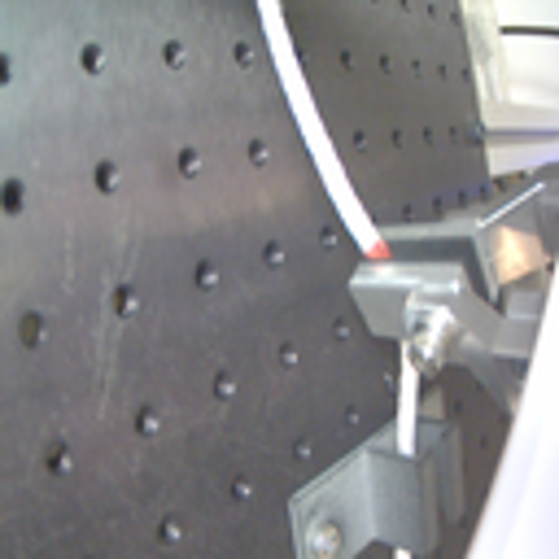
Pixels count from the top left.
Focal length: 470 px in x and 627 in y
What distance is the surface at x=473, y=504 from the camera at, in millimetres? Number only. 220
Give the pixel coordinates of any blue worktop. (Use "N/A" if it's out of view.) N/A
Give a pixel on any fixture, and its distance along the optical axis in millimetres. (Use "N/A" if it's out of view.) x=382, y=504, 164 mm
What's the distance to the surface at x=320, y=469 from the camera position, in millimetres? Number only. 157
